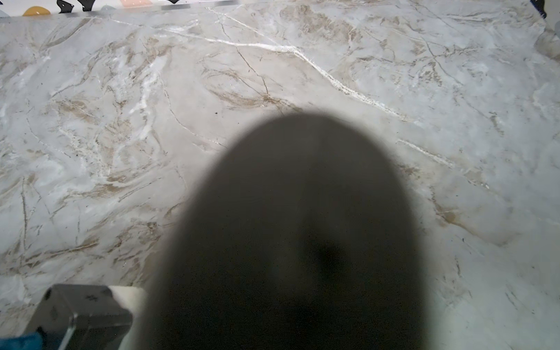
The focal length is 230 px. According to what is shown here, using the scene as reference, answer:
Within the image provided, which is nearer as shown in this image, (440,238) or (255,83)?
(440,238)

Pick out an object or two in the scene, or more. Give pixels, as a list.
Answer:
- black handle (290, 249)

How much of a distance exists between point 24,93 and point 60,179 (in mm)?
165

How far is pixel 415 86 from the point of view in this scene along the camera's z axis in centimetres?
35.2

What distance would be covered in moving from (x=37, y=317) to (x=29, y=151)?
12.39 inches

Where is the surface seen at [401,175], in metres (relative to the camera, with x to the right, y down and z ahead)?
(0.146, 0.000, 0.299)

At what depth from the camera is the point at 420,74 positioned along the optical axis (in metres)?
0.36

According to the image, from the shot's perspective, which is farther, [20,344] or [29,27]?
[29,27]

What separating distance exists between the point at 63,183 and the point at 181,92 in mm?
186

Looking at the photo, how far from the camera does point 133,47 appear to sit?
353 millimetres

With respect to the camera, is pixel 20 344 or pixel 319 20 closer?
pixel 20 344

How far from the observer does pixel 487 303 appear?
9.97 inches

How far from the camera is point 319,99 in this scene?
0.33m

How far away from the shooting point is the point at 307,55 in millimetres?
365

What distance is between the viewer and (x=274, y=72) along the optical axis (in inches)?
13.73

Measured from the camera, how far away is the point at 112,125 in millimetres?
299

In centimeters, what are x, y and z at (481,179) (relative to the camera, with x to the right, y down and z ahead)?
(23.8, 0.4, 30.3)

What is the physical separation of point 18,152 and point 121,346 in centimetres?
34.7
